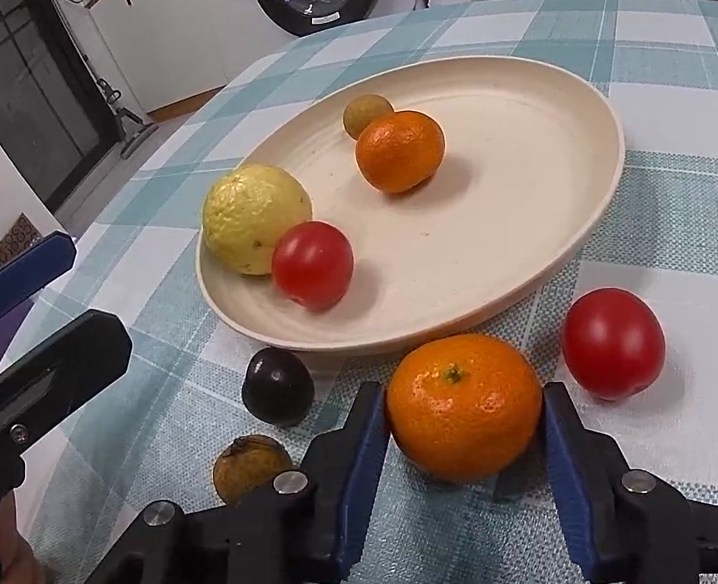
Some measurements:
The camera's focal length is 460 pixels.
For this image, determine the depth of the point at 679,432. [centimeters] A rough figure will do.
=> Around 10 centimeters.
Which is further into the scene, the point at 502,169 or the point at 387,405?
=> The point at 502,169.
At what distance from the camera does the point at 324,476 appear (centimeters)? A rough figure will do.
=> Around 9 centimeters.
So how far away from us is the point at 594,120 in this picture (centimeters)? A rough figure will do.
=> Around 17 centimeters.
Is it the point at 252,442 or the point at 146,379 that's closer to the camera?
=> The point at 252,442.
